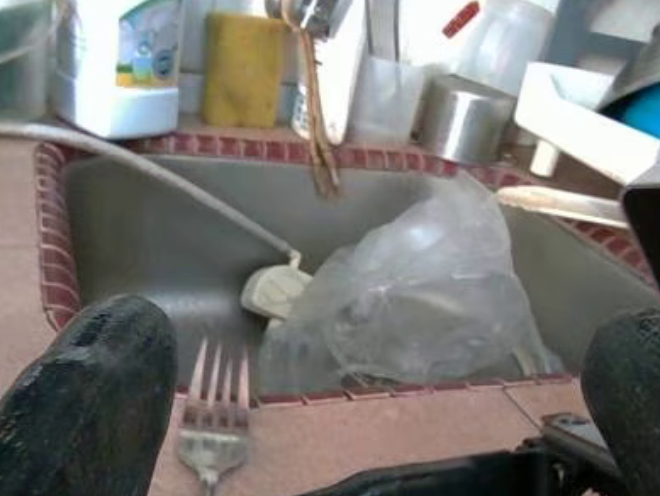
[request] Depth order question: does the spot at (207,124) come after the fork going away from the camera? (yes/no)
Answer "null" if you can't see it.
[reply] yes
[request] Roughly how much farther back than the spot at (63,384) is the spot at (218,153)?
[reply] 46.6 cm
[request] Judging from the image, how far is the spot at (95,50) from the spot at (290,218)?
[reply] 20.4 cm
